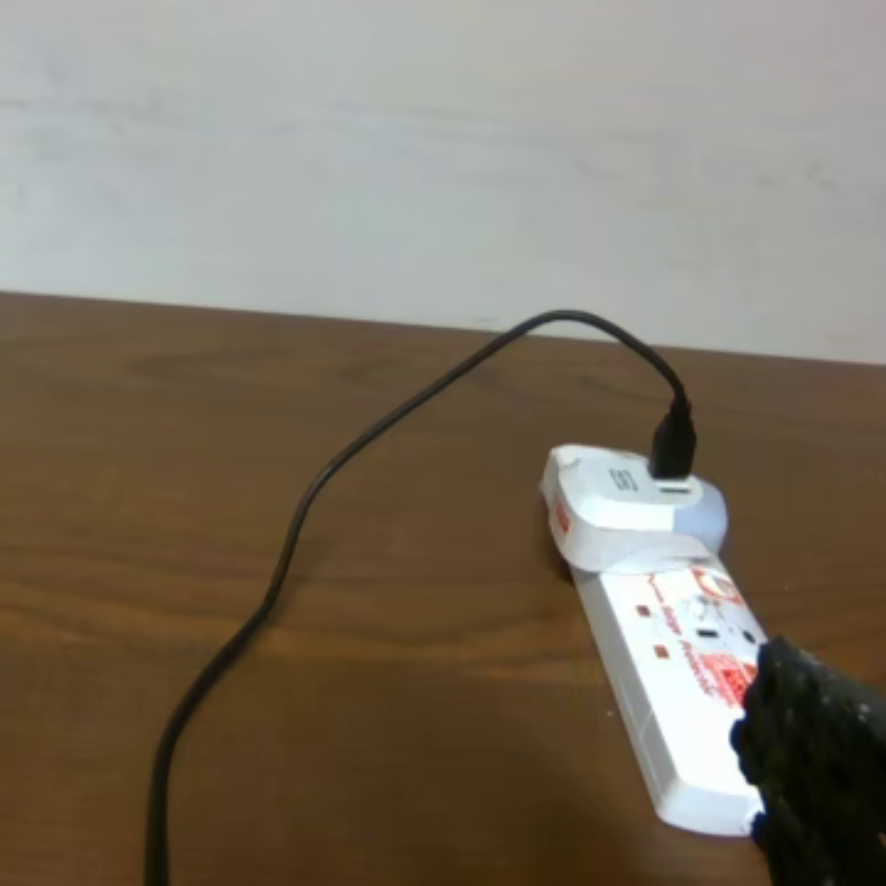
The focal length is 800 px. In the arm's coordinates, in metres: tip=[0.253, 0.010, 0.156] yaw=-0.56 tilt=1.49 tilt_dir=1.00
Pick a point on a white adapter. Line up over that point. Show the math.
White adapter: at (638, 527)
Where the gripper would land: below the picture
Offset right in the picture ≈ 0.131 m
Offset up in the picture ≈ 0.200 m
Picture right, in the arm's axes = (cos(yaw), sin(yaw)) = (cos(-0.56), sin(-0.56)) = (0.847, -0.531)
Picture up, in the arm's axes = (-sin(yaw), cos(yaw)) = (0.531, 0.847)
Move = offset right · picture right + offset up · picture up = 0.131 · (0.847, -0.531) + 0.200 · (0.531, 0.847) = (0.217, 0.100) m
Goal = tip + move = (0.253, 0.010) + (0.217, 0.100) = (0.470, 0.110) m
Length of the move = √(0.217² + 0.100²) = 0.239 m
Lined up already (within 0.02 m)? 0.239 ≥ 0.02, so no
